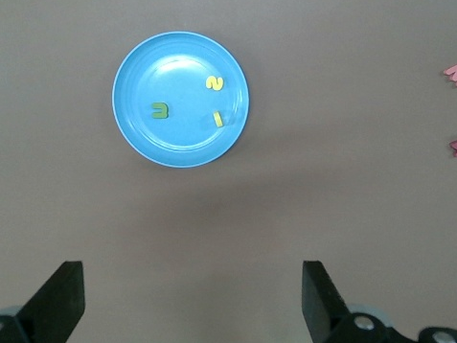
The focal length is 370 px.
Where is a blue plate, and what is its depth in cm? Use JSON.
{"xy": [179, 88], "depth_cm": 55.2}
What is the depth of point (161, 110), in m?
0.556
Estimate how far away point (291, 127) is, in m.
0.563
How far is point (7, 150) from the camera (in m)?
0.578
